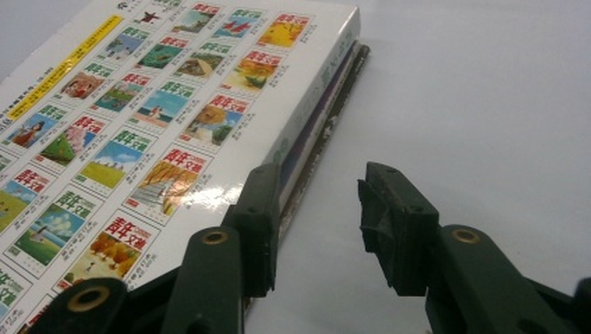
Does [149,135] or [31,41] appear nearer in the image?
[149,135]

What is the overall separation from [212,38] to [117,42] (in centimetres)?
7.7

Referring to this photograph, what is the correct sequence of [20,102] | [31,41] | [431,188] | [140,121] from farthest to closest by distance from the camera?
[31,41], [20,102], [140,121], [431,188]

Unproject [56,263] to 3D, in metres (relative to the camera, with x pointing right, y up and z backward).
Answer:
(-0.108, -0.044, -0.135)

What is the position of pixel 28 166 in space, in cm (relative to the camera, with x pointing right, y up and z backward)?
(-15.3, 0.1, -17.2)

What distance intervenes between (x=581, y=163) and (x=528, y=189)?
0.030 m

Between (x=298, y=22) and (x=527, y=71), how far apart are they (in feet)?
0.464

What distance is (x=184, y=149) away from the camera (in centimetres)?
15.8

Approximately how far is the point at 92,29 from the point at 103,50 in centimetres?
3.4

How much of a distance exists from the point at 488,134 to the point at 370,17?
0.130m

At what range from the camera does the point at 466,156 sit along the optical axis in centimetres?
15.5

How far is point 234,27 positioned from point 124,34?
8.9 cm

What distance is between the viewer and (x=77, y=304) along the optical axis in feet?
0.168

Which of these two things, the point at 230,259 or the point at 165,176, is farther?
the point at 165,176

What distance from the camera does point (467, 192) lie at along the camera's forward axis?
0.145 metres

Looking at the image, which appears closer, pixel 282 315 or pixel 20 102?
pixel 282 315

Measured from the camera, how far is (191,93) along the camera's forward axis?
0.587 feet

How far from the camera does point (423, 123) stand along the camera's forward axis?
0.171 metres

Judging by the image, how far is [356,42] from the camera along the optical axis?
20.8 centimetres

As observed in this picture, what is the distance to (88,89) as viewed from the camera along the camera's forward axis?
0.655ft

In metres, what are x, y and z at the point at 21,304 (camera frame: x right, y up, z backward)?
(-0.106, -0.053, -0.117)

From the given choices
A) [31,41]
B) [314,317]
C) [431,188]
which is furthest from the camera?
[31,41]

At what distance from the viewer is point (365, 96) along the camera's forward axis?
0.618ft
